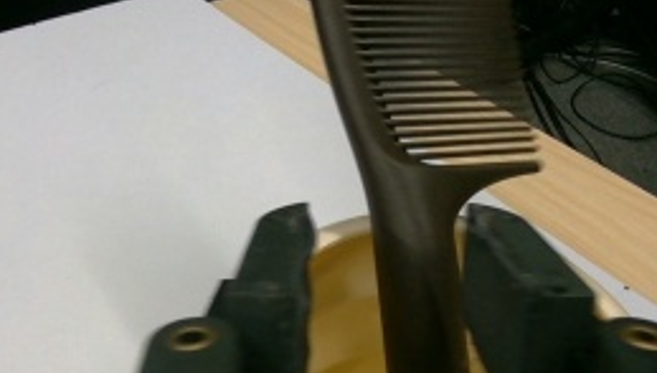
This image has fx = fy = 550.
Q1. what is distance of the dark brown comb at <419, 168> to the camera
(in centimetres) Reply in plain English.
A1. The camera is 9.5 centimetres from the dark brown comb at <419, 168>.

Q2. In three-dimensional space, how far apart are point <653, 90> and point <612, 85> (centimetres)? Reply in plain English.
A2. Just about 11.1 centimetres.

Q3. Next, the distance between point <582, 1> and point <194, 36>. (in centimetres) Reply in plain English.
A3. That's roughly 168.0 centimetres.

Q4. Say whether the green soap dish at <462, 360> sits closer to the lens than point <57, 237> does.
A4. The camera can't see the green soap dish from here.

